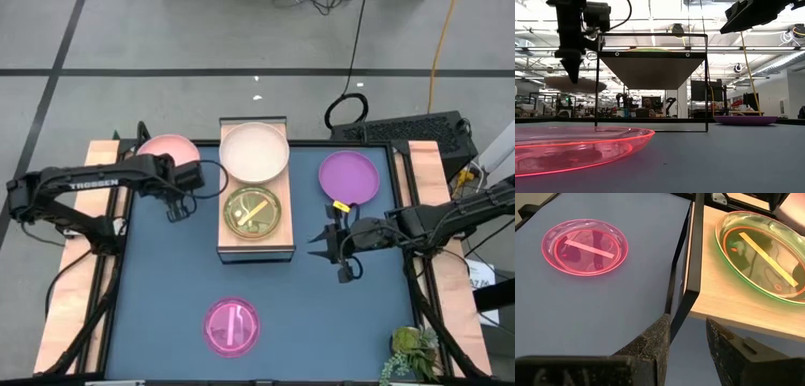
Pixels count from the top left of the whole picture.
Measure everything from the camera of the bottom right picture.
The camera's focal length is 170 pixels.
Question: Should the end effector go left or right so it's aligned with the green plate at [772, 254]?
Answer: Right, that's it.

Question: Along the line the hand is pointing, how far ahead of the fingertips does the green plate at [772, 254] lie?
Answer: 14.5 cm ahead.

